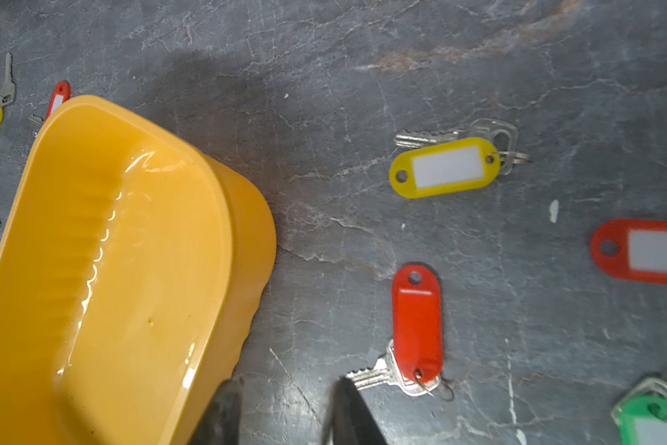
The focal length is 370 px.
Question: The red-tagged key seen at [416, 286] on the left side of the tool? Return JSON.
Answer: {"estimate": false}

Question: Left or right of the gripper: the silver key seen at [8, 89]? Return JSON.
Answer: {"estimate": "left"}

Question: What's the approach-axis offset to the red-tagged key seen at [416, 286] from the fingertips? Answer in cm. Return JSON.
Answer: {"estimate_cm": 7.6}

